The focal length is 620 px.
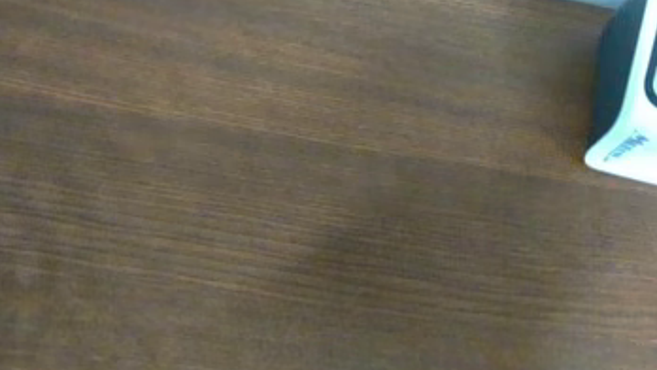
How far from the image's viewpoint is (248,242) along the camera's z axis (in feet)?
1.25

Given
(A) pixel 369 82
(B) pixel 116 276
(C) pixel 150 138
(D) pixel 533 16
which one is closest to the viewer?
(B) pixel 116 276

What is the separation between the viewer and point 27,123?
383mm

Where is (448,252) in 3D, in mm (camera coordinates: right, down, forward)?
(78, 44, 394)

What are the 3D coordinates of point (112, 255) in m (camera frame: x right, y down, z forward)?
(-0.127, 0.042, 0.367)

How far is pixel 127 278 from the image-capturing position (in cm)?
36.4

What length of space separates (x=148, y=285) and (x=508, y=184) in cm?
24.2

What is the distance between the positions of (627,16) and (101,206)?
14.49 inches

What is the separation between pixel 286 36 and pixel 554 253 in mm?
234

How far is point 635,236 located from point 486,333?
132 millimetres

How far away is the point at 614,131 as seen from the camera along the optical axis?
1.275ft

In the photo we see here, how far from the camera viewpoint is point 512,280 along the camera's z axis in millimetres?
395

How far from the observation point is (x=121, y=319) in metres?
0.36

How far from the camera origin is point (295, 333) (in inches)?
14.48

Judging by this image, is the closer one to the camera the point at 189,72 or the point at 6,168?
the point at 6,168

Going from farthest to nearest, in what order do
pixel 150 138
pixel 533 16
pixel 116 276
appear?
pixel 533 16 → pixel 150 138 → pixel 116 276

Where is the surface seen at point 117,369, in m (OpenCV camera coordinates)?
(-0.118, 0.104, 0.349)

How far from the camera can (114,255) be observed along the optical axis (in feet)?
1.20

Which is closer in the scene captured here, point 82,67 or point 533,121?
point 82,67

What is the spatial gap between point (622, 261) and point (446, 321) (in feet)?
0.44

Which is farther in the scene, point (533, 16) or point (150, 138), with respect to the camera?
point (533, 16)

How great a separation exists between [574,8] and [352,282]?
275 mm

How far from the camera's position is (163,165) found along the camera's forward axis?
0.39m
